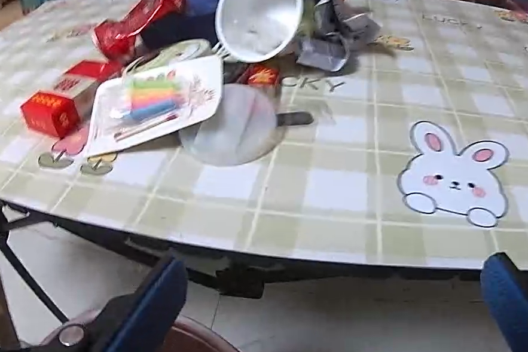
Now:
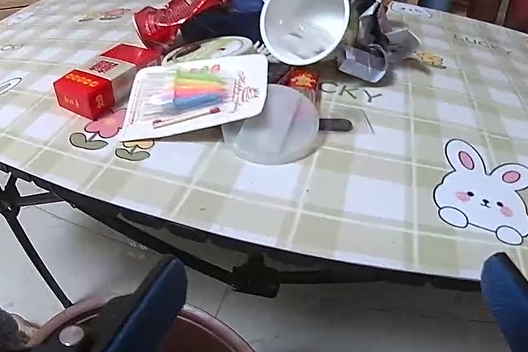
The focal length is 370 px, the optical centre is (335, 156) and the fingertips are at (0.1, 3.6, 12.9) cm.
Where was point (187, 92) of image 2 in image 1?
[144, 101]
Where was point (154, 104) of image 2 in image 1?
[114, 117]
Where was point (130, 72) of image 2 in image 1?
[91, 88]
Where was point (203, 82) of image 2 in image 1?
[159, 89]
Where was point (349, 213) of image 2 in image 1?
[309, 208]
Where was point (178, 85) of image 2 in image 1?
[135, 95]
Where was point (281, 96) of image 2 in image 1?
[236, 95]
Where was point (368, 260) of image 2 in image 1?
[328, 255]
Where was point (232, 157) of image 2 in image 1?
[192, 162]
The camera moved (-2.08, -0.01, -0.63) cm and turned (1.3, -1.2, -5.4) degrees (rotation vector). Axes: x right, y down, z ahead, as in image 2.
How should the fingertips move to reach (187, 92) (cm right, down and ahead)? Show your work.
Match in image 1: (144, 101)
Lens distortion: too large to triangulate
Estimated depth ≈ 24.1 cm
Right of the camera ≈ -10.4 cm
Down from the camera ≈ -4.5 cm
From the fingertips = (right, down, depth) − fingertips = (-10.4, -4.5, 24.1) − (0.1, 3.6, 12.9) = (-10.5, -8.1, 11.2) cm
Would the fingertips close on that exact spot? no
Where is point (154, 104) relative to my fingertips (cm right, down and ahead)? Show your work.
Match in image 1: (114, 117)
Lens distortion: too large to triangulate
Estimated depth ≈ 24.2 cm
Right of the camera ≈ -13.1 cm
Down from the camera ≈ -3.8 cm
From the fingertips = (right, down, depth) − fingertips = (-13.1, -3.8, 24.2) − (0.1, 3.6, 12.9) = (-13.2, -7.4, 11.3) cm
Would the fingertips close on that exact spot? no
